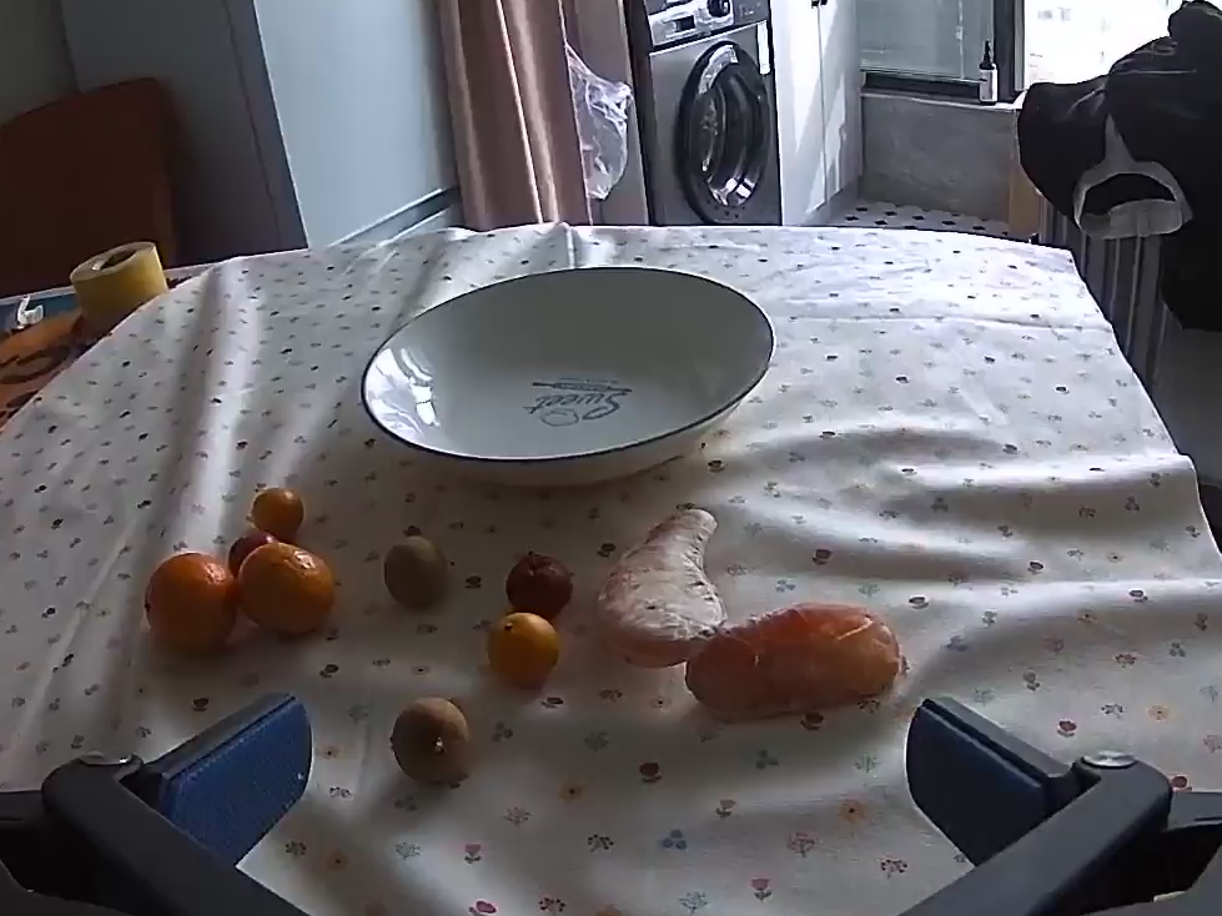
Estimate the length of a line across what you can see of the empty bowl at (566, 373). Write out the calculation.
Physical size ≈ 20.3 cm
Edges: (361, 385), (768, 366)
Size in the image = √((768 - 361)² + (385 - 366)²) = 407 px
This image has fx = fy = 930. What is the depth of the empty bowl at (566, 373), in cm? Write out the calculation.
Distance from the camera = focal length × physical size / size in the image = 930 × 20.3 / 407 = 46.4 cm
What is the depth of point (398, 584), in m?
0.369
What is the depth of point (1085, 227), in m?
1.186
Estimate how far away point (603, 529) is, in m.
0.406
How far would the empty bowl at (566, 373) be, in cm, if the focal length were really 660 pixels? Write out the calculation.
Distance from the camera = focal length × physical size / size in the image = 660 × 20.3 / 407 = 32.9 cm
